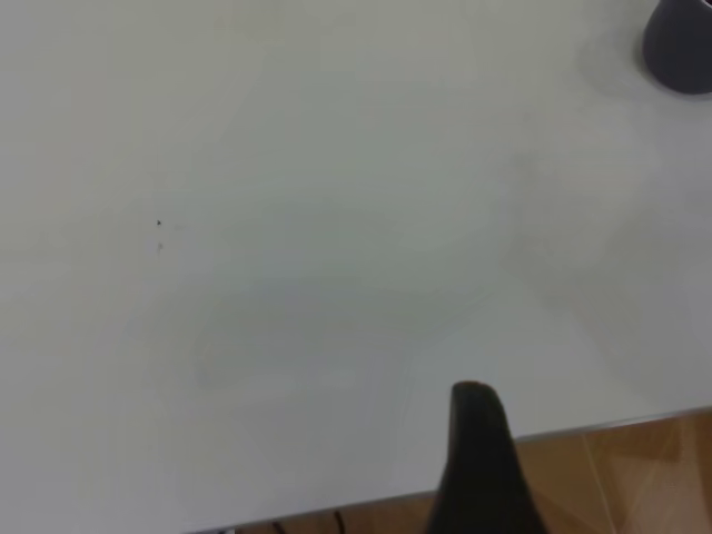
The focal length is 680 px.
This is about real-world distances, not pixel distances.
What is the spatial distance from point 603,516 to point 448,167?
1.085 metres

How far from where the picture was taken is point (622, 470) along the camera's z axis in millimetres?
1430

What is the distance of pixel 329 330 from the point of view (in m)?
0.503

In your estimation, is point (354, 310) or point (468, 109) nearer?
point (354, 310)

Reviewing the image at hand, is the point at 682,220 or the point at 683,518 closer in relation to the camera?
the point at 682,220

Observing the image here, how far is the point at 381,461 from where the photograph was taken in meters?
0.464

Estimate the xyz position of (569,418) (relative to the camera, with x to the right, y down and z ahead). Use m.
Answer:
(0.143, 0.100, 0.477)

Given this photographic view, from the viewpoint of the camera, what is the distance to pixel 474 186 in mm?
559

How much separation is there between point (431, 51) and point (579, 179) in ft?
0.589

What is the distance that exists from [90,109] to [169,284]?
0.187m

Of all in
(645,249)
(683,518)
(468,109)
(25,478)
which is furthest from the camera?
(683,518)

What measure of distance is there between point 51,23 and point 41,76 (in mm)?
63

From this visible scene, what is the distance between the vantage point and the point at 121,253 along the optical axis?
530 mm

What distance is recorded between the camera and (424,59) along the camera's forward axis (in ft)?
2.022

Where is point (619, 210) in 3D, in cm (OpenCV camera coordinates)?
(20.4, -5.2, 54.9)

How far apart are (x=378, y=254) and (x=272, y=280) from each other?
8.5 cm

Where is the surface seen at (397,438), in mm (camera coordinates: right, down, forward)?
(23, 113, 470)

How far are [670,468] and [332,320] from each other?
1195mm

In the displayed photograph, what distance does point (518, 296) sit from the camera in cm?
51.7

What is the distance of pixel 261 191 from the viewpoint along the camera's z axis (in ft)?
1.822

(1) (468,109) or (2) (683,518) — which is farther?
(2) (683,518)

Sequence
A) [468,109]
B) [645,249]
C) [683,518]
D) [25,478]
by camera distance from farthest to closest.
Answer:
[683,518]
[468,109]
[645,249]
[25,478]

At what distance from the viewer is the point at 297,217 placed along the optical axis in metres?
0.545
